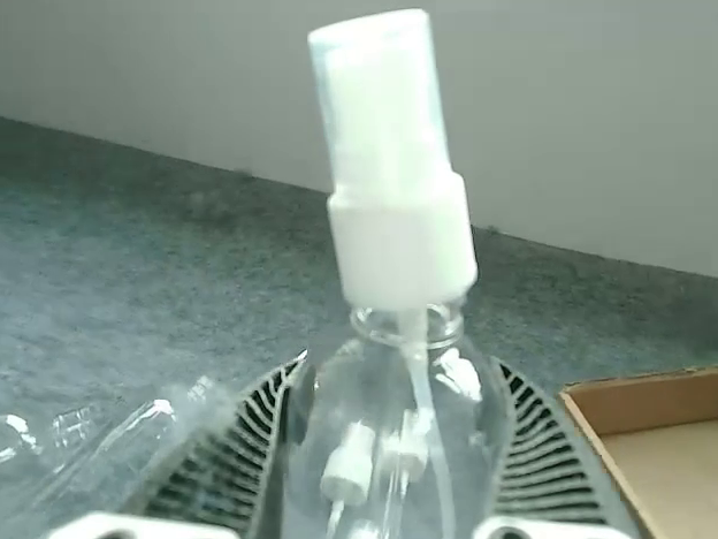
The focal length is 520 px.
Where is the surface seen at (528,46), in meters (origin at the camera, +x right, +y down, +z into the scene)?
(0.127, -0.167, 0.387)

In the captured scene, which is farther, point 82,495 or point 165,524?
point 82,495

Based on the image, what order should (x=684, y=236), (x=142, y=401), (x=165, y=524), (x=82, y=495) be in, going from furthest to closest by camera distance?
(x=684, y=236) > (x=142, y=401) > (x=82, y=495) > (x=165, y=524)

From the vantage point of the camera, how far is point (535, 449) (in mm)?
94

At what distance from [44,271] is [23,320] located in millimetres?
53

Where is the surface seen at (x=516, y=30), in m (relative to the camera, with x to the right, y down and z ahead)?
(0.117, -0.178, 0.384)

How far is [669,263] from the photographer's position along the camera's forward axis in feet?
1.438

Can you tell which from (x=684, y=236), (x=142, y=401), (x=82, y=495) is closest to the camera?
(x=82, y=495)

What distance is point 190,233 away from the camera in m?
0.425

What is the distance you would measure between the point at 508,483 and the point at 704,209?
412 mm

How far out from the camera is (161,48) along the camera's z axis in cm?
48.3

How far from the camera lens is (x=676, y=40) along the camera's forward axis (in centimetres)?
35.6

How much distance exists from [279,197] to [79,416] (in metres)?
0.268

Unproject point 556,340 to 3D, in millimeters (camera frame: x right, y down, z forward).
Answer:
(136, 49, 355)

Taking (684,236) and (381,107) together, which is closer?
(381,107)

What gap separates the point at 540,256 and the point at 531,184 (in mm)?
62

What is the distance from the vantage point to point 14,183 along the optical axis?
46.7 cm

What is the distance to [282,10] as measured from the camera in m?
0.431

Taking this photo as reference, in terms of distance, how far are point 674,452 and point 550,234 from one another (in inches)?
8.62

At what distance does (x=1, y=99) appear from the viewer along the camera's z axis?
22.56 inches

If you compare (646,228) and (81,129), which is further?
(81,129)

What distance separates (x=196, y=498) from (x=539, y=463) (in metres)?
0.058

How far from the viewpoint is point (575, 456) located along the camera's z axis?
8.9cm
